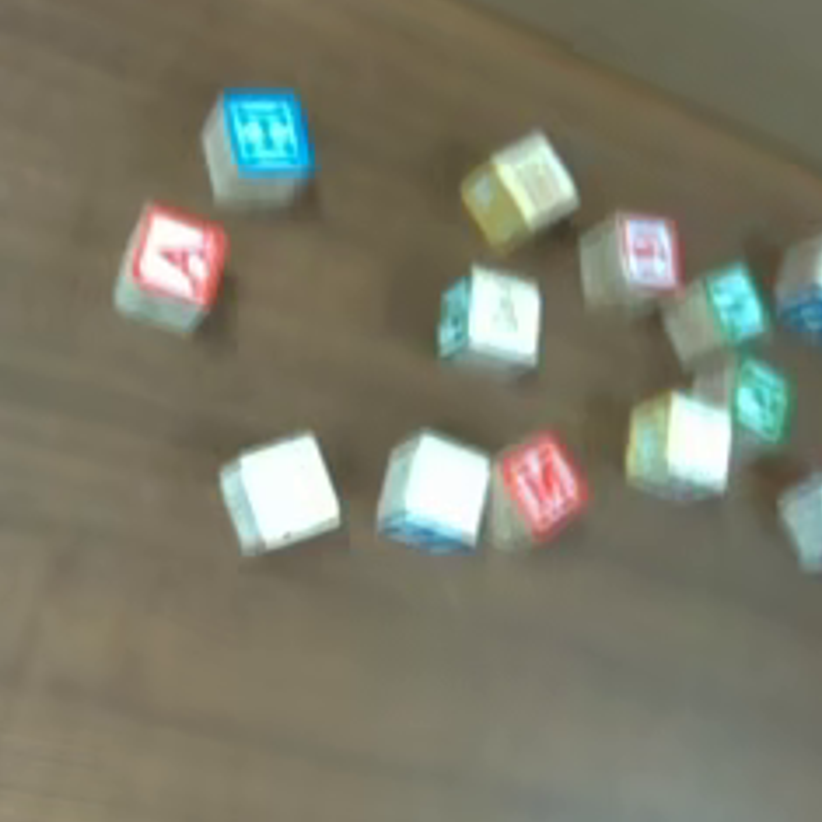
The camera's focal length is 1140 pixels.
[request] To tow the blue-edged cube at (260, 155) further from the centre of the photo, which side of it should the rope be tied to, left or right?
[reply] left
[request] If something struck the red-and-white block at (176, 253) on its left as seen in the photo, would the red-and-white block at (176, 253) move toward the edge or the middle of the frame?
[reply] the middle
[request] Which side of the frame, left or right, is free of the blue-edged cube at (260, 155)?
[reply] right
